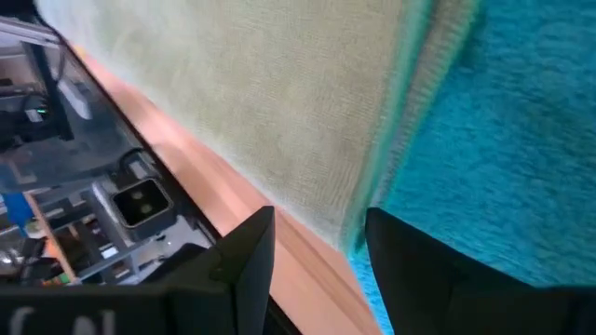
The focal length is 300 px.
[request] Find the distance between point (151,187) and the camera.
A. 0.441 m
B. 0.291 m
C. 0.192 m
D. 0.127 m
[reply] B
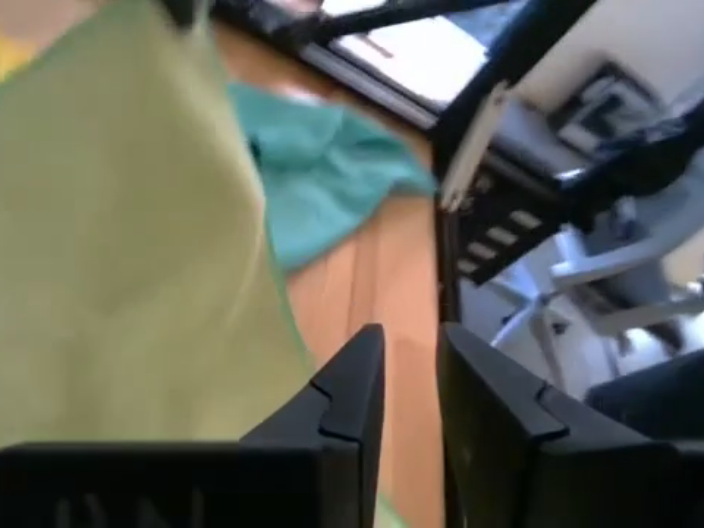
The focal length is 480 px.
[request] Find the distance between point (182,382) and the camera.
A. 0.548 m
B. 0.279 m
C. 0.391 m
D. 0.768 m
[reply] B
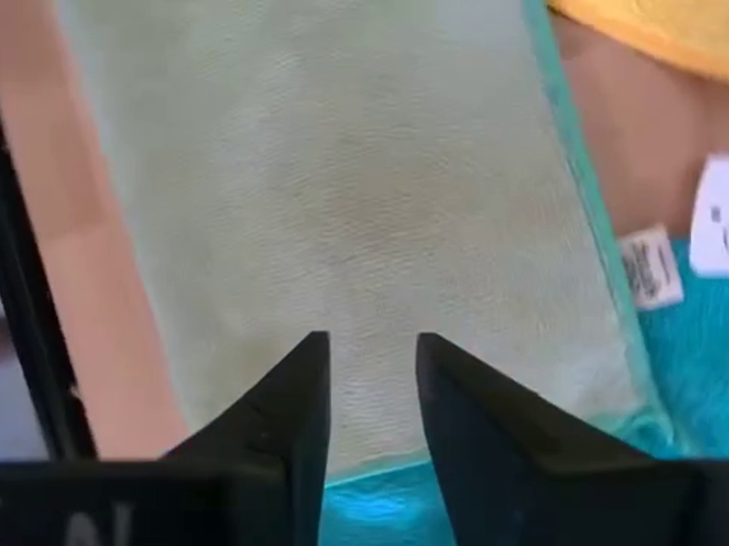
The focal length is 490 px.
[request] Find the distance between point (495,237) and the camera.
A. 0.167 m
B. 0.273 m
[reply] A
